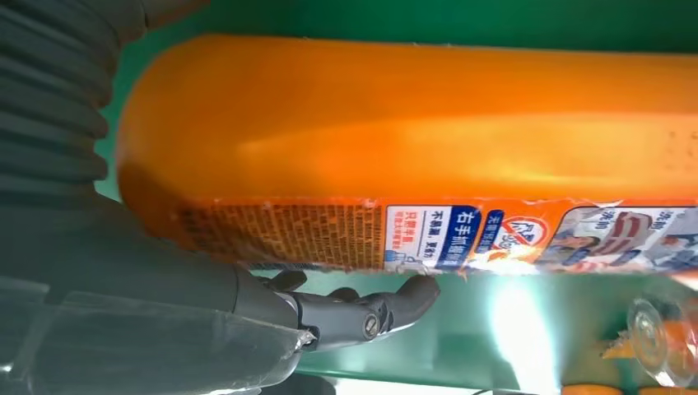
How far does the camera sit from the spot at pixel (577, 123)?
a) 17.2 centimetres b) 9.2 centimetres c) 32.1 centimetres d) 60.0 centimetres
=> b) 9.2 centimetres
